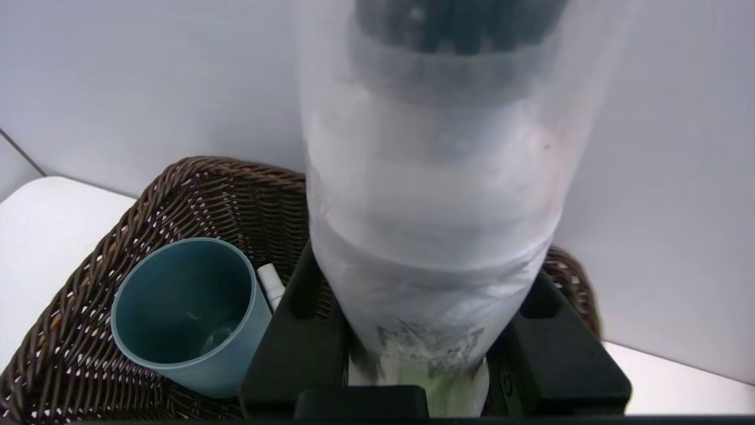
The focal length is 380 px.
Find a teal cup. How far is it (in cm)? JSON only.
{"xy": [190, 317], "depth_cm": 25.8}
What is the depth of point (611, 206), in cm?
22.8
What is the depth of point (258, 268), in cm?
33.6
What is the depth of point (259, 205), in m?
0.296
